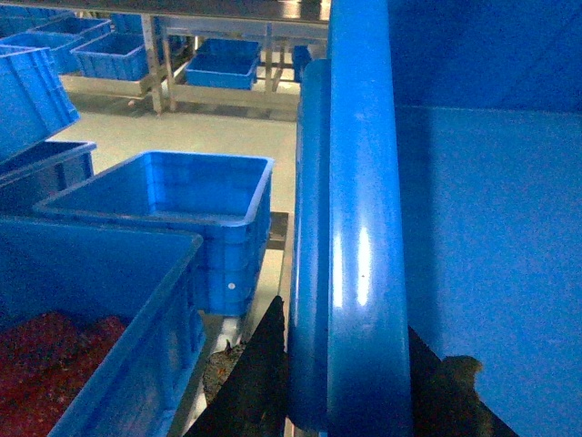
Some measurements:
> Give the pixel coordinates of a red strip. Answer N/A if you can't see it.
N/A
